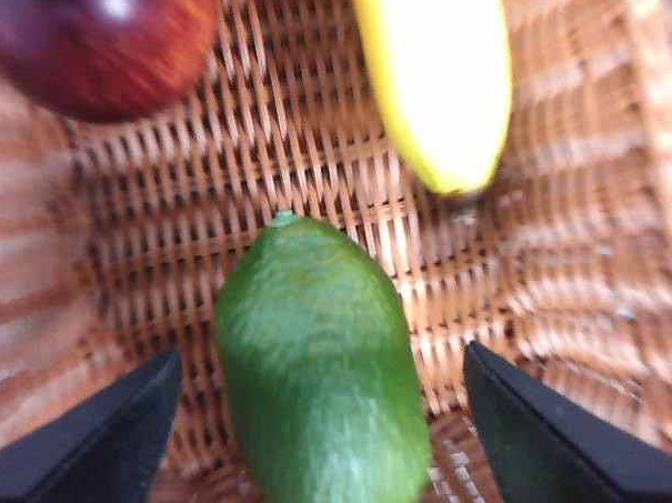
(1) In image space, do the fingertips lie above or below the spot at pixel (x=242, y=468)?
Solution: above
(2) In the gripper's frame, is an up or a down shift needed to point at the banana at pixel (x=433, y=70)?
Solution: up
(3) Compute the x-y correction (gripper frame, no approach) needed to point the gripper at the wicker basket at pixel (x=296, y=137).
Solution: 1 centimeter to the left, 4 centimeters up
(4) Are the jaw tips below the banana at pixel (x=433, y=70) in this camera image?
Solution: yes
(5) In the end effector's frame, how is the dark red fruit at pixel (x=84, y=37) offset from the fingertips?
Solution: 5 centimeters to the left, 7 centimeters up, 2 centimeters forward
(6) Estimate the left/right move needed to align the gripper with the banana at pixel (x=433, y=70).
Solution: 3 centimeters to the right
